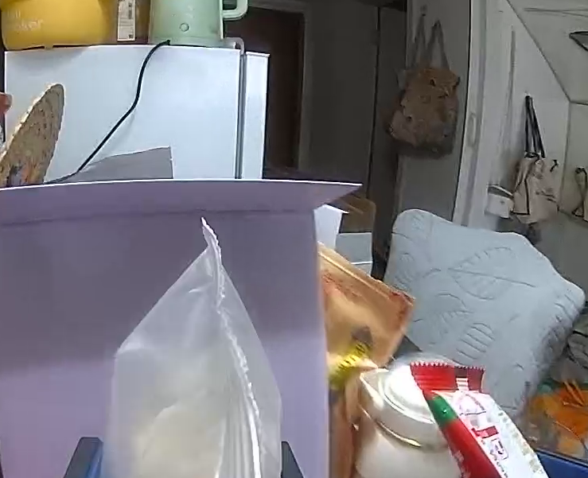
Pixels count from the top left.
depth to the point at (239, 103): 938 mm.
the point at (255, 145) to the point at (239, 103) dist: 92 mm.
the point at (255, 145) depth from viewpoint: 972 mm.
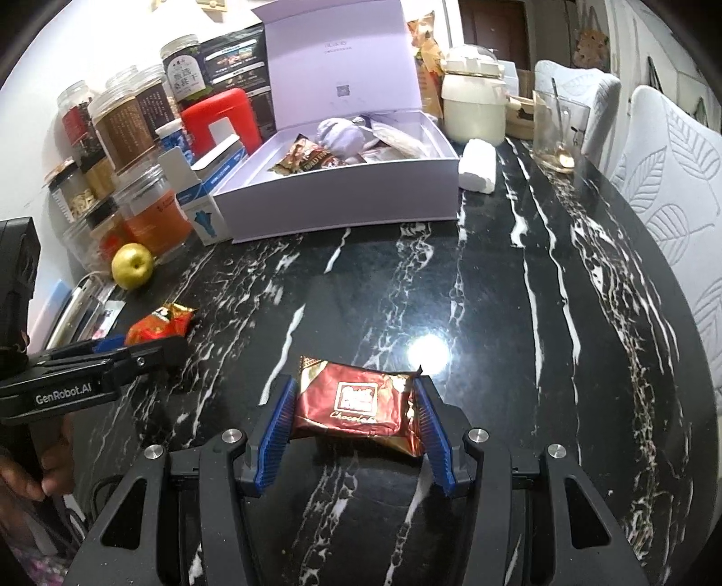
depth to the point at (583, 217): 209 mm.
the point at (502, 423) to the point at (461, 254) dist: 127 mm.
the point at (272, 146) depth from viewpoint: 338 mm.
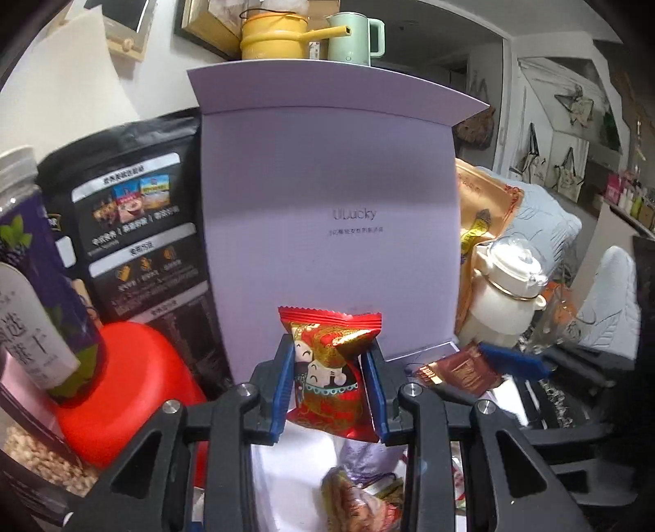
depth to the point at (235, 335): 182 mm.
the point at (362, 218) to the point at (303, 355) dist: 122 mm.
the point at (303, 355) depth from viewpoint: 102 mm.
